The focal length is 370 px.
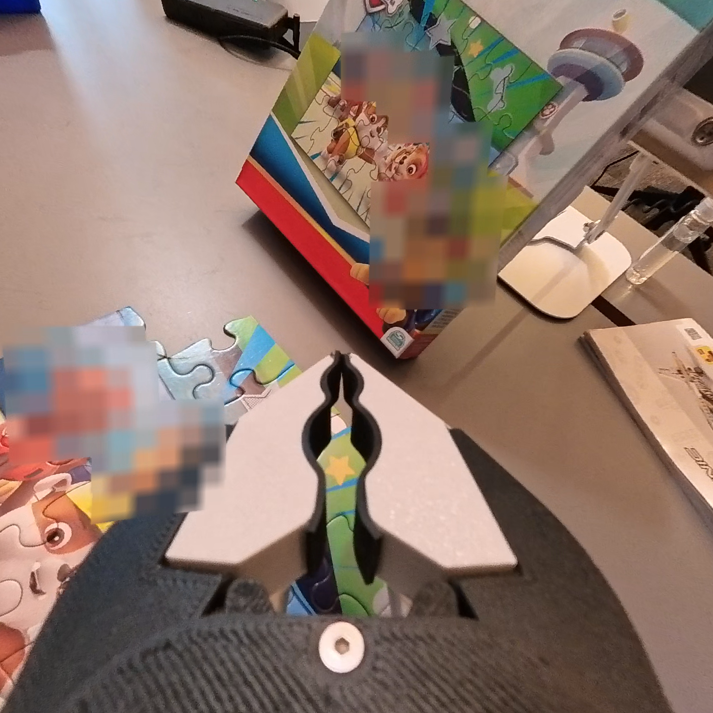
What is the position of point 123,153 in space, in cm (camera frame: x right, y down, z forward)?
(-18.7, -15.8, 30.6)

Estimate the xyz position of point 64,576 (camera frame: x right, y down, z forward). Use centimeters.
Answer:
(-12.4, 9.3, 14.4)

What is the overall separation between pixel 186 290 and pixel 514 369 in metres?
0.233

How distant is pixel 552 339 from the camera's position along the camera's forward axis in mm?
301

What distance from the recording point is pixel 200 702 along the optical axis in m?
0.040

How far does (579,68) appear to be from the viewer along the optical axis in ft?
0.591

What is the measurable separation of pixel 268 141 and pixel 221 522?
0.266 meters

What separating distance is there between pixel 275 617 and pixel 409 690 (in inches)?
0.79

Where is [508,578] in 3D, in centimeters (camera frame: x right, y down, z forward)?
(2.5, 3.7, 6.0)

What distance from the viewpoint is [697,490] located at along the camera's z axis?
240 millimetres

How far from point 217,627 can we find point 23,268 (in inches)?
10.62

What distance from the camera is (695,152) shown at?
20.3 cm

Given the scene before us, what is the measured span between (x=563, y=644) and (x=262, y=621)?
43 mm

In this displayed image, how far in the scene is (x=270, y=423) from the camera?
0.308 ft

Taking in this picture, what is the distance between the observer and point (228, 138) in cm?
35.1

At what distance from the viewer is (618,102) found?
17.3 centimetres

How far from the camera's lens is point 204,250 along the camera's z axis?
268 millimetres
